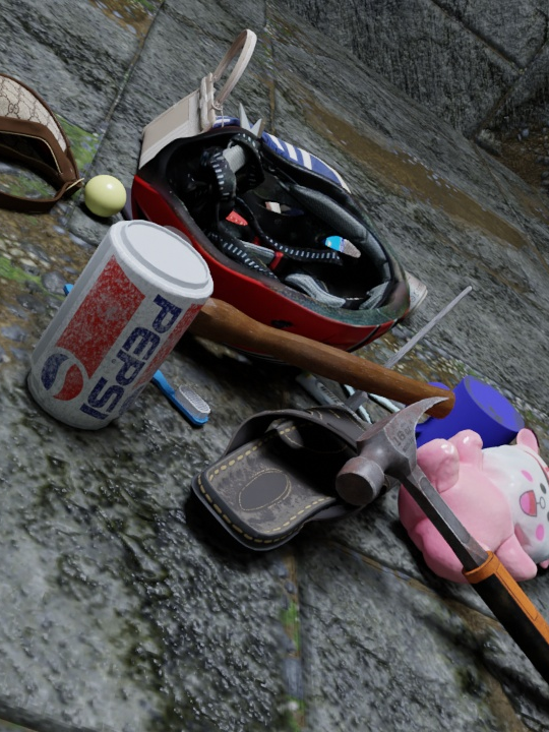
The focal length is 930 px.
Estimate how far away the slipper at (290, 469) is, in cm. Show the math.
Edges: (205, 508), (359, 508)
Real size across the view: about 12.1 cm
Size in pixels = 359 - 205 = 154 px
Depth = focal length * real size / size in pixels = 930 * 12.1 / 154 = 73.1 cm
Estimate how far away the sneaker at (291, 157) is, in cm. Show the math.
Edges: (214, 122), (349, 187)
Real size across the view: about 19.2 cm
Size in pixels = sqrt((349 - 214)^2 + (187 - 122)^2) = 150 px
Depth = focal length * real size / size in pixels = 930 * 19.2 / 150 = 119.0 cm
